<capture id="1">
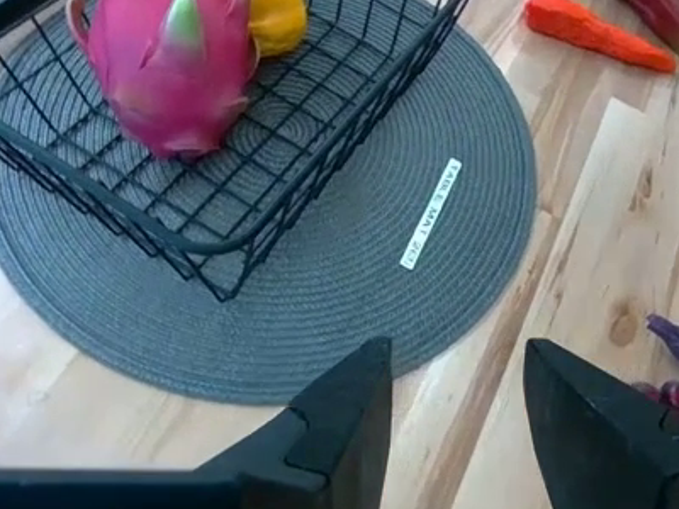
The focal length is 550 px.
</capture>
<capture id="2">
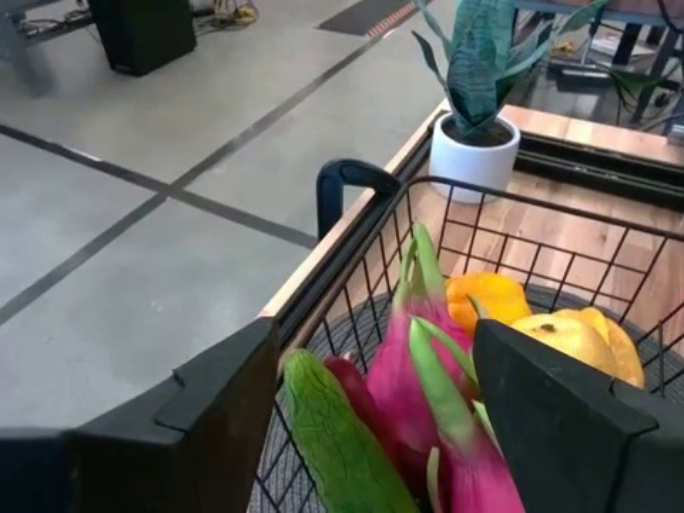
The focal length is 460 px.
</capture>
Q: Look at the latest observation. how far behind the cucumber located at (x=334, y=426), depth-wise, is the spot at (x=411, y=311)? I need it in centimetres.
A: 8.5 centimetres
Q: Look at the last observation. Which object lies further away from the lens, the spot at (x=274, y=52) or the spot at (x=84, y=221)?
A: the spot at (x=274, y=52)
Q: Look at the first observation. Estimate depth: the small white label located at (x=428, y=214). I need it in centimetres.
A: 37.0 centimetres
